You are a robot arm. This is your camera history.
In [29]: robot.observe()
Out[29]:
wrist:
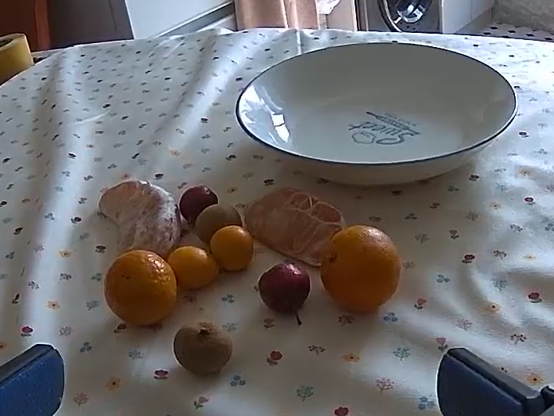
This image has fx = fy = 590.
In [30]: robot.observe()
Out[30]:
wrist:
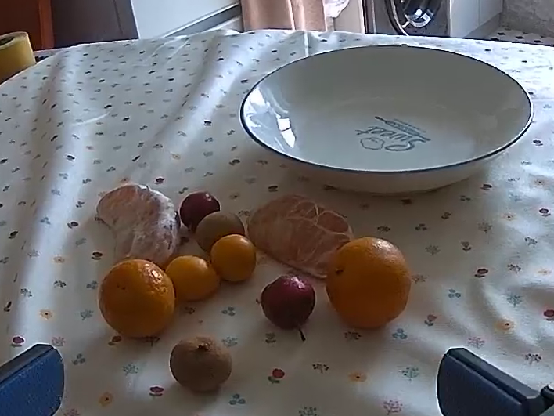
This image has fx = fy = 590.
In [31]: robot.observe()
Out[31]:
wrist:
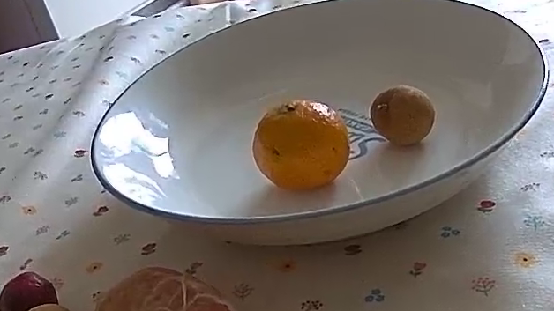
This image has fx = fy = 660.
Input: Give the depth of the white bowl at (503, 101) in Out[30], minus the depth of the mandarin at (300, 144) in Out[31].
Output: 13.6 centimetres
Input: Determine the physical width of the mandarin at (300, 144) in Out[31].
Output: Approximately 4.1 centimetres
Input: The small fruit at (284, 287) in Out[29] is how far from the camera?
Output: Approximately 29.8 centimetres
